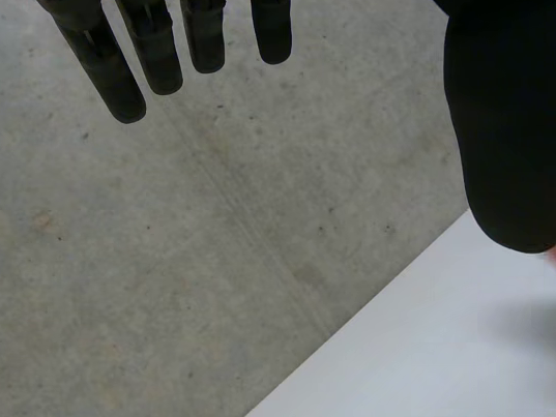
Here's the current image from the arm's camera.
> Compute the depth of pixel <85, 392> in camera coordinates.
Pixel <85, 392> appears at a camera distance of 56.4 centimetres.
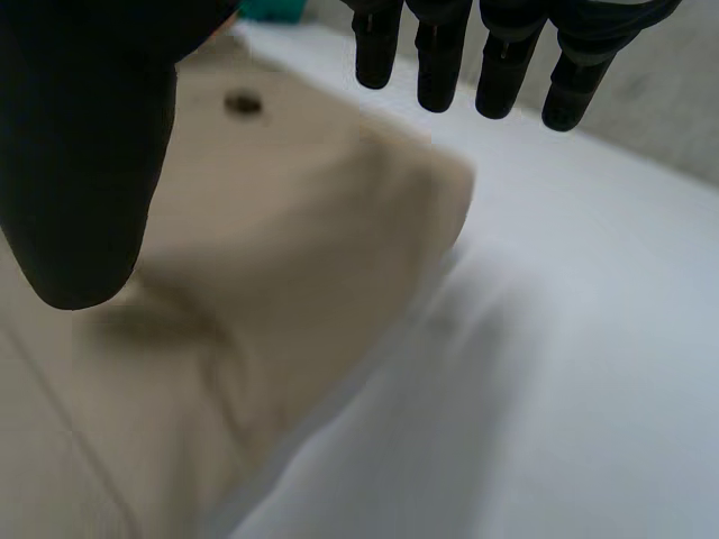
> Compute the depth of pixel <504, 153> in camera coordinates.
Pixel <504, 153> appears at a camera distance of 43.5 centimetres.
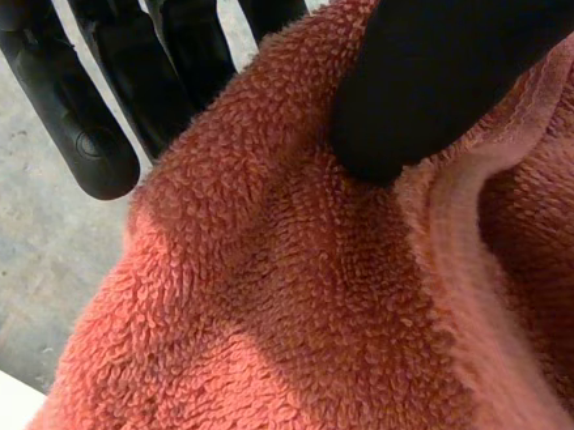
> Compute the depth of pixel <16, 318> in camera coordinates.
Pixel <16, 318> appears at a camera distance of 39.8 centimetres.
